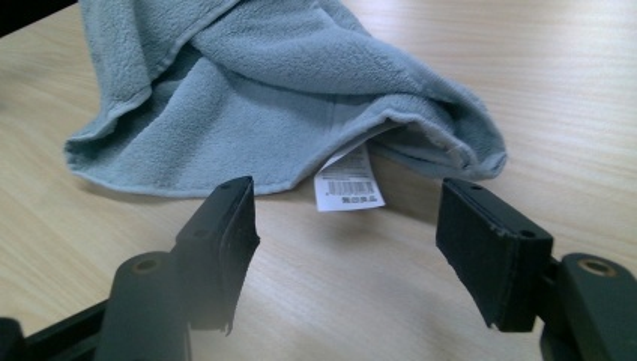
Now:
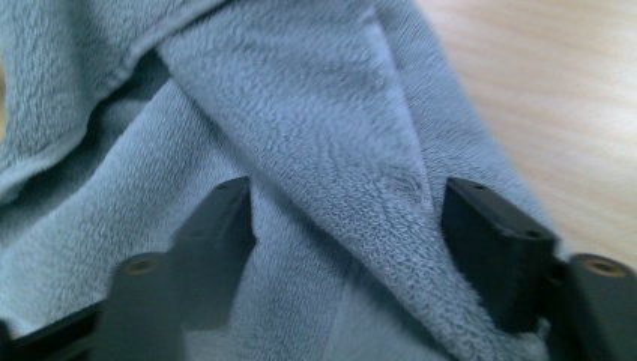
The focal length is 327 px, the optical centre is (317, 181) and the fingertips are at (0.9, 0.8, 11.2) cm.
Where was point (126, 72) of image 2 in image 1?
[170, 60]
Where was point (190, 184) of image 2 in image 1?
[223, 111]
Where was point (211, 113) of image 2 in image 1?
[232, 66]
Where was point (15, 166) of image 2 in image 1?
[116, 107]
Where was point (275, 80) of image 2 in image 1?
[268, 39]
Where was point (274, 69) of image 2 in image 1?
[266, 35]
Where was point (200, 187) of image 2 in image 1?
[230, 112]
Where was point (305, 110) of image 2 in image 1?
[289, 45]
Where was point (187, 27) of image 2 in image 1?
[211, 24]
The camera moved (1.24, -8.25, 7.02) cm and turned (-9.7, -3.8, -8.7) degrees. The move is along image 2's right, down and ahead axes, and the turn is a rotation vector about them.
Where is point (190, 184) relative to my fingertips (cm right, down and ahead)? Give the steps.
Same point in image 1: (223, 111)
Lens distortion: small
With the camera's turn undone = (223, 111) rotated by (9.7, 3.8, 8.7) degrees = (258, 40)
Parallax in y = 40 - 184 = -144 px
Pixels from centre = 40 - 181 = -141 px
Depth = (focal length * move down - pixels from centre * move ahead) / parallax = (327 * (-8.25) - (-141) * 7.02) / (-144) = (-2697.75 - (-989.82)) / (-144) = -1707.93 / (-144) = 11.9 cm
Right of the camera = (x - centre x) * depth / focal length = (190 - 317) * 11.9 / 327 = -4.6 cm
Down from the camera = (y - centre y) * depth / focal length = (184 - 181) * 11.9 / 327 = 0.1 cm
From the fingertips = (right, down, depth) - fingertips = (-4.6, 0.1, 11.9) - (0.9, 0.8, 11.2) = (-5.5, -0.7, 0.7) cm
If I closed now, would that point be between the fingertips? no
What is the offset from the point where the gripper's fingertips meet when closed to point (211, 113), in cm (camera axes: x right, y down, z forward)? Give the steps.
Same point in image 1: (232, 66)
Lens distortion: small
With the camera's turn undone = (232, 66) rotated by (9.7, 3.8, 8.7) degrees = (273, -10)
Parallax in y = -10 - 113 = -123 px
Pixels from centre = -10 - 181 = -191 px
Depth = (focal length * move down - pixels from centre * move ahead) / parallax = (327 * (-8.25) - (-191) * 7.02) / (-123) = (-2697.75 - (-1340.82)) / (-123) = -1356.93 / (-123) = 11.0 cm
Right of the camera = (x - centre x) * depth / focal length = (211 - 317) * 11.0 / 327 = -3.6 cm
Down from the camera = (y - centre y) * depth / focal length = (113 - 181) * 11.0 / 327 = -2.3 cm
From the fingertips = (right, down, depth) - fingertips = (-3.6, -2.3, 11.0) - (0.9, 0.8, 11.2) = (-4.5, -3.1, -0.2) cm
If I closed now, would that point be between the fingertips? no
